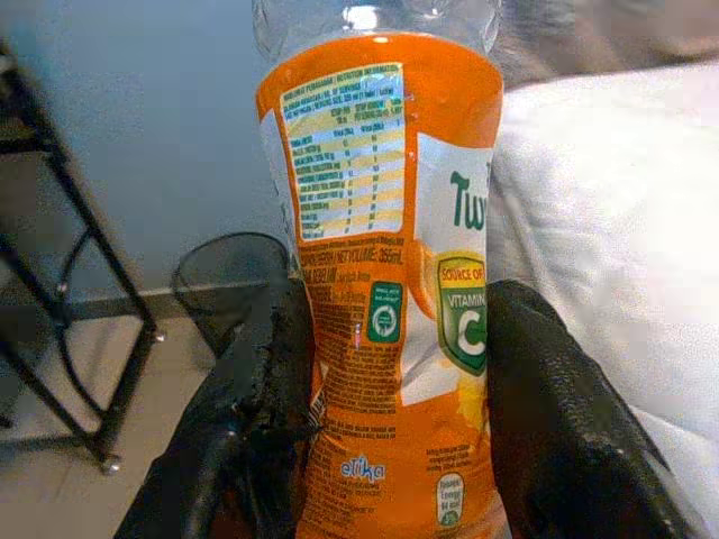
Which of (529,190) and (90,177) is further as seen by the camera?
(90,177)

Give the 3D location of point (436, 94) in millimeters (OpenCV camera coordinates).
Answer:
(12, -26, 70)

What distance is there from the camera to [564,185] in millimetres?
474

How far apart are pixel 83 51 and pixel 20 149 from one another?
0.216 metres

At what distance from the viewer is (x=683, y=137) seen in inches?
19.21

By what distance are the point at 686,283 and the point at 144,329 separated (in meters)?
1.095

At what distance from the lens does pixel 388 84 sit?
0.225 feet

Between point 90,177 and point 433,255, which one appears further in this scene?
point 90,177

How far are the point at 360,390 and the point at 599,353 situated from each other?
1.055 feet

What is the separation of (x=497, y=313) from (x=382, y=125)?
0.038 m

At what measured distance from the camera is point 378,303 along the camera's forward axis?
72 millimetres

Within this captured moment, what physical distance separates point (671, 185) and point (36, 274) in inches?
46.66

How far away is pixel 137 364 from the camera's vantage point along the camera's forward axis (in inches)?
41.87

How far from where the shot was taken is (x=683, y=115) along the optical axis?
52.7 cm

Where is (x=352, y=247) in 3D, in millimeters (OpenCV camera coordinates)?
(-1, -3, 72)

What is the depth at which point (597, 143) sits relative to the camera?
510 mm

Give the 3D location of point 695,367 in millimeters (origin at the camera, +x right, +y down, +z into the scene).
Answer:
(221, 65, 298)

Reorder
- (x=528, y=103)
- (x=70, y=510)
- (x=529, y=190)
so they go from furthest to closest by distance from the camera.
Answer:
(x=70, y=510) → (x=528, y=103) → (x=529, y=190)

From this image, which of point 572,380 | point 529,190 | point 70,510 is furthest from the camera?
point 70,510

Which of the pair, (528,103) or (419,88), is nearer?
(419,88)

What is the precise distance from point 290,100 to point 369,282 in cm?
3.2

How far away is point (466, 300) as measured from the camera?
0.245 feet

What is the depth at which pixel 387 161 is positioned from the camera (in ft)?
0.229
